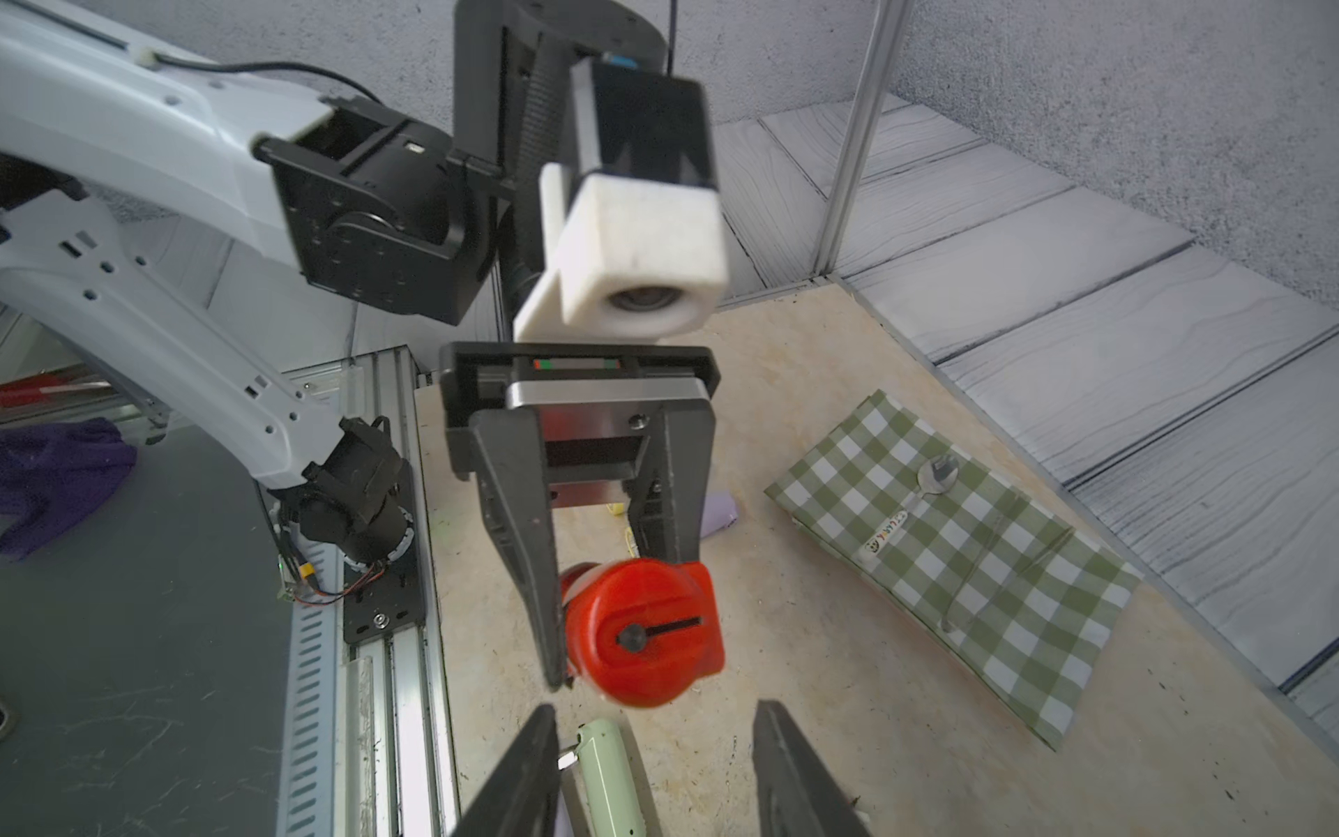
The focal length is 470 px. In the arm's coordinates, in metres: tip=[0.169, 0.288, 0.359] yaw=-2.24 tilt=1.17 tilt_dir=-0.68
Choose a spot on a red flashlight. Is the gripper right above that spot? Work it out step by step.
Red flashlight: pixel (641, 630)
Going straight down, the gripper lands at: (656, 830)
Gap right in the image ≈ -0.006 m
Gap up in the image ≈ 0.019 m
Image right, in the arm's axes = (cos(yaw), sin(yaw)) = (cos(-2.24), sin(-2.24)) = (-0.620, -0.784)
Image up, in the arm's axes = (-sin(yaw), cos(yaw)) = (0.784, -0.620)
Move = gap right · image right + gap up · image up = -0.006 · (-0.620, -0.784) + 0.019 · (0.784, -0.620) = (0.019, -0.007) m
Goal = tip + move = (0.169, 0.288) + (0.019, -0.007) = (0.188, 0.281) m
Length of the move = √(0.019² + (-0.007)²) = 0.02025 m
Lined up (within 0.02 m)? 0.02025 ≥ 0.02, so no
